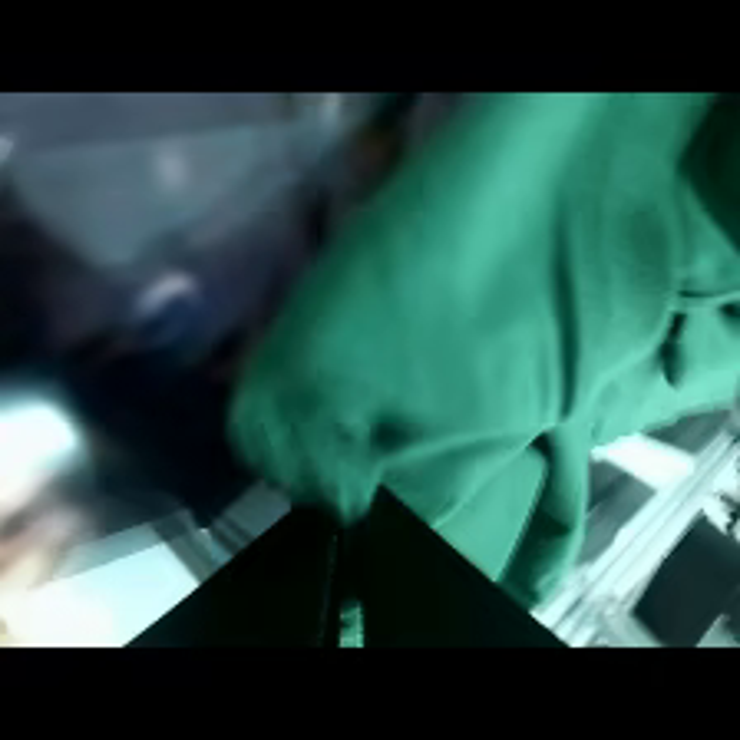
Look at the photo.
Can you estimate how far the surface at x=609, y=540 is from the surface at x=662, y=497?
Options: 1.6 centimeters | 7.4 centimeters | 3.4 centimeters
7.4 centimeters

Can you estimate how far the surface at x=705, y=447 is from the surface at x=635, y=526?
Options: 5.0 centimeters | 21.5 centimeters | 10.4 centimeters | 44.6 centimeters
10.4 centimeters

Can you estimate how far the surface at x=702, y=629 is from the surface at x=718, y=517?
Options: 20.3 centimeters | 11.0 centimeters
11.0 centimeters

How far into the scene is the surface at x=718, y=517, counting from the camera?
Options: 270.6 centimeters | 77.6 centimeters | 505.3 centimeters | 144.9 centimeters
77.6 centimeters

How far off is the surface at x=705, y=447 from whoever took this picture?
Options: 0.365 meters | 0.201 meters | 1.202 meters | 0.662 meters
0.662 meters

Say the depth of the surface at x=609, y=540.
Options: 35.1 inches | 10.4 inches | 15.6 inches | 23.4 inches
23.4 inches

